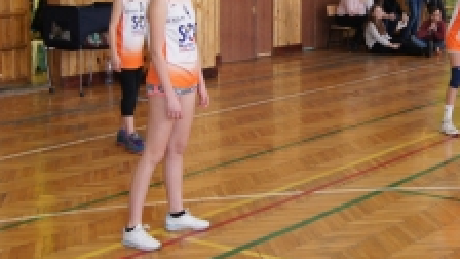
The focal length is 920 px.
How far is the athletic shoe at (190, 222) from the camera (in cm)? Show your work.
Edges: (165, 222), (209, 221)
Actual size parallel to the image plane ≈ 25.7 cm
Apparent size = √((209 − 165)² + (222 − 221)²) = 44 px
Depth = focal length × actual size / apparent size = 920 × 25.7 / 44 = 537.4 cm
